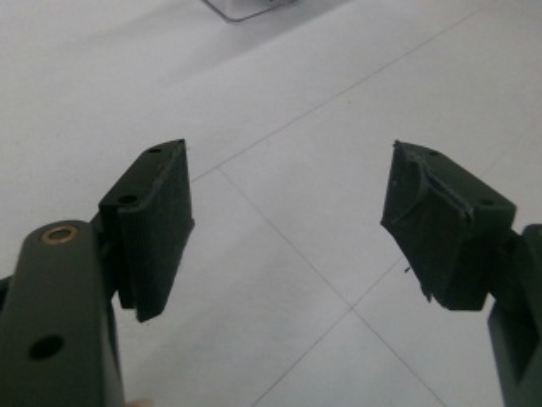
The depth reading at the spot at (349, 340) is 5.8 inches.
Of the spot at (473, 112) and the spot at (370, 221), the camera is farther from the spot at (473, 112).
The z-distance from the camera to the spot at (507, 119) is 9.2 inches.
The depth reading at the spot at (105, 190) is 6.7 inches.
